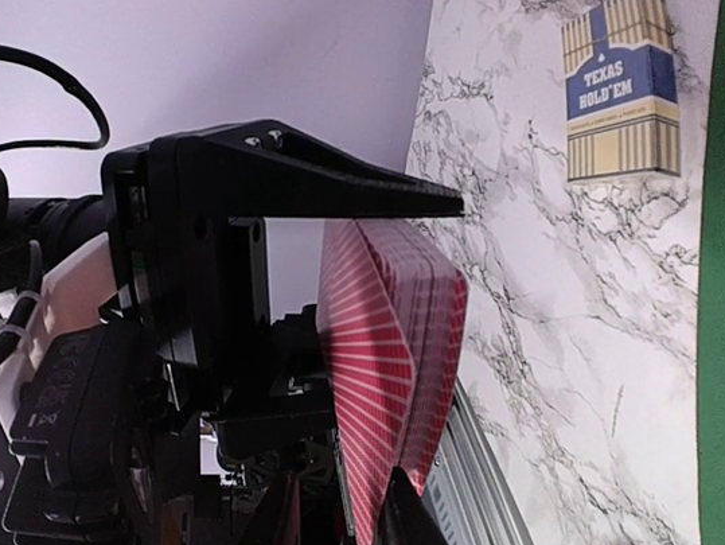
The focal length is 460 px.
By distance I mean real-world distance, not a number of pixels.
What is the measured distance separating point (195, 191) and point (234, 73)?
0.46 metres

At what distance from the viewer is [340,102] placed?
1.806 ft

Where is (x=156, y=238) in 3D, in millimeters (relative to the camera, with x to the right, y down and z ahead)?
(-56, -9, 118)

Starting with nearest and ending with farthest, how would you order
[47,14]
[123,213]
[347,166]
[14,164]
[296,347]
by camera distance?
[123,213] < [347,166] < [296,347] < [47,14] < [14,164]

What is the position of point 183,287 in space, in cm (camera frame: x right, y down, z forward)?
(-5.0, 0.4, 12.3)

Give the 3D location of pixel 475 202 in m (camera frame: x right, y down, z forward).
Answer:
(0.095, -0.058, 0.379)

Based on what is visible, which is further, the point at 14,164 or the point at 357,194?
the point at 14,164

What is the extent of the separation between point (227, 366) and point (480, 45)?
1.101 ft

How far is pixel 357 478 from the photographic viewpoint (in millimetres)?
114

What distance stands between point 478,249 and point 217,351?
0.888 ft

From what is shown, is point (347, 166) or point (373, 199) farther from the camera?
point (347, 166)

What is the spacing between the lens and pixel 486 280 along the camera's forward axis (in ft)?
1.18

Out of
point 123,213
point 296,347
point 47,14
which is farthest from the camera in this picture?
point 47,14

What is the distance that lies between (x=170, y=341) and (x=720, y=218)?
0.685ft

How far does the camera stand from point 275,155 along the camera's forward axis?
0.386 feet

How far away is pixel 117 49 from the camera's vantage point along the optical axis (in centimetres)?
45.5

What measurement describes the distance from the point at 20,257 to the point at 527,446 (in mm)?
303

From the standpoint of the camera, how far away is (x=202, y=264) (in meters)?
0.13

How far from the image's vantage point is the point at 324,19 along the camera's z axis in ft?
1.60

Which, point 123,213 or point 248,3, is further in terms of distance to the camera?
point 248,3

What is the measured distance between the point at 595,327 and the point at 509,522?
164mm

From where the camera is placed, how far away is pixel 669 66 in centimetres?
16.5

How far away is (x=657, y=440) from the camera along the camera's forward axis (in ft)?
0.58
